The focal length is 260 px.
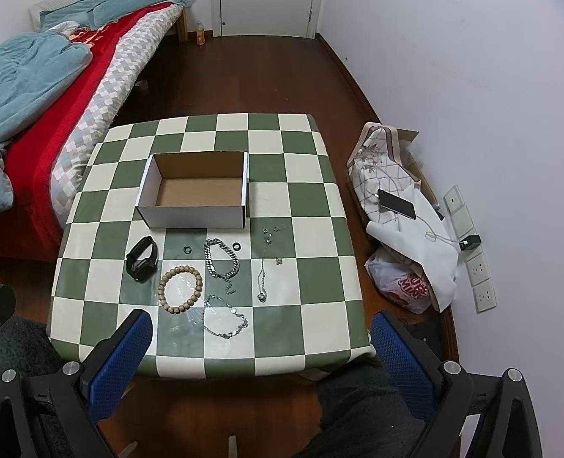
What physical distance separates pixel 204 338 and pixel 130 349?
290mm

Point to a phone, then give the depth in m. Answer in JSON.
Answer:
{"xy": [397, 204], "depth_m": 0.791}

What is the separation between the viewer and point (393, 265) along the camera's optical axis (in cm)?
76.8

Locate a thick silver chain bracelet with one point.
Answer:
(222, 259)

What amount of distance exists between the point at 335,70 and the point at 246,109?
2.768 feet

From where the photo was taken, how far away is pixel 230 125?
0.55m

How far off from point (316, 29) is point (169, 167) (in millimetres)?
2214

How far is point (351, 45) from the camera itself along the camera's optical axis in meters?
1.33

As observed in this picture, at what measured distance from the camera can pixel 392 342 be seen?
0.09 metres

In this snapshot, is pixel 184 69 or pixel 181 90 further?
pixel 184 69

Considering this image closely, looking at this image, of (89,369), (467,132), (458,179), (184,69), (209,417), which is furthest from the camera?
(184,69)

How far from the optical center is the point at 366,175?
82.2 cm

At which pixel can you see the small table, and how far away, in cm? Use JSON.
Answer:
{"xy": [306, 343], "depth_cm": 35.3}

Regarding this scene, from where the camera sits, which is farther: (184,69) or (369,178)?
(184,69)

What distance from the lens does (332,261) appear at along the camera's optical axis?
42.1cm

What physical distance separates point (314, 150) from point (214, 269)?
0.33 metres

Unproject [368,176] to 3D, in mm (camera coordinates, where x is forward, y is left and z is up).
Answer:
(822, -288, 173)

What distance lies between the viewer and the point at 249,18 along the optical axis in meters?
1.65

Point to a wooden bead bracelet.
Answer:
(180, 289)

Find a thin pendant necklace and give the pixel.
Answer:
(262,273)

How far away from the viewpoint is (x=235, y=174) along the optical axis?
470 millimetres

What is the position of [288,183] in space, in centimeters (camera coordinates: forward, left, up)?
(48.8, -1.2, 8.6)

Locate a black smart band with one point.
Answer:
(142, 259)
